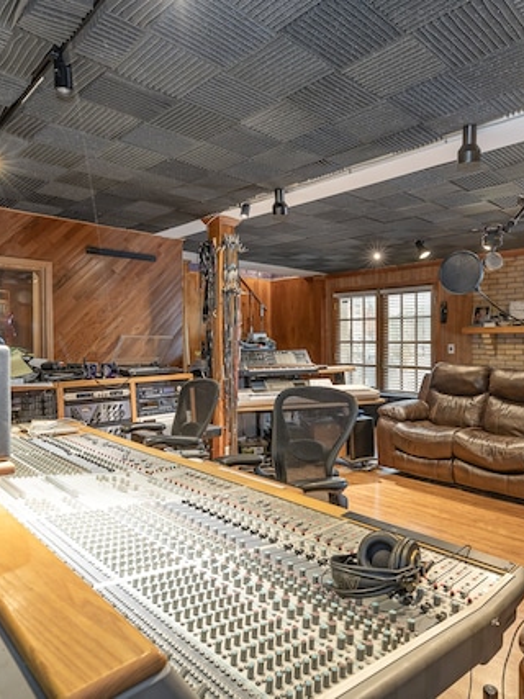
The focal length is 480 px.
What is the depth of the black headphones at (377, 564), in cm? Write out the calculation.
Opposite edges: (330, 568), (425, 569)
Actual size: about 16.3 cm
Apparent size = sqrt((425 - 330)^2 + (569 - 568)^2) = 95 px
Distance from the camera = focal length * actual size / apparent size = 480 * 16.3 / 95 = 82.4 cm
